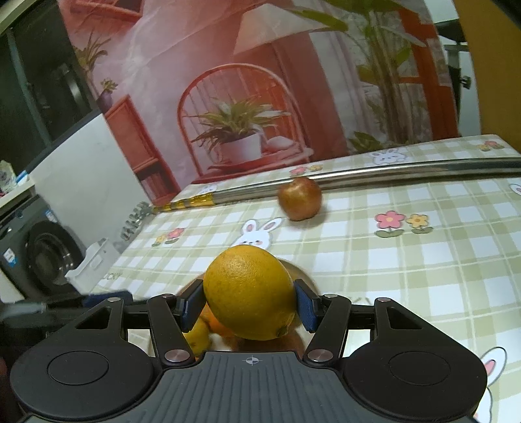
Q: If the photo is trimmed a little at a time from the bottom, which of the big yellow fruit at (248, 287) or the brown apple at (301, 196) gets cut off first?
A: the big yellow fruit
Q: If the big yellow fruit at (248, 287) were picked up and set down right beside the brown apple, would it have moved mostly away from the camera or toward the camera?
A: away from the camera
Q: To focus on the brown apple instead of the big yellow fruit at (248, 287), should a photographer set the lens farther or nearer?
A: farther
